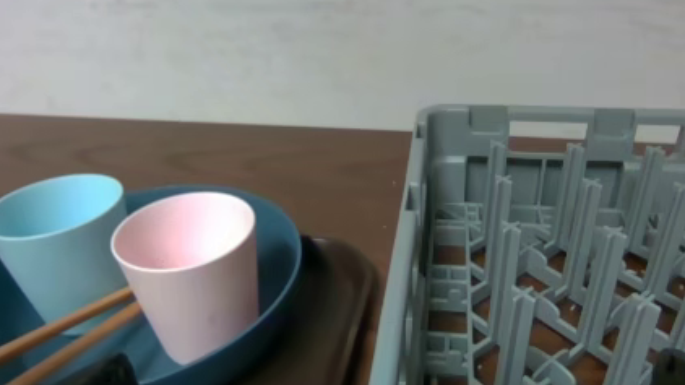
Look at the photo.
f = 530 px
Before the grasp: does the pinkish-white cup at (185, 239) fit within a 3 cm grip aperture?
No.
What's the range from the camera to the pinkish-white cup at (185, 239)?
31.2 cm.
